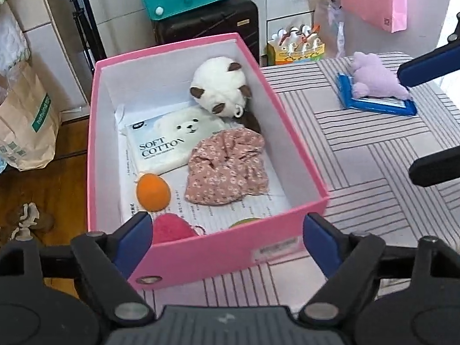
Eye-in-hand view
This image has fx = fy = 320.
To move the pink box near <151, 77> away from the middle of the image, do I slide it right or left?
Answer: left
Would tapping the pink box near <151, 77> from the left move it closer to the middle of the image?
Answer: yes
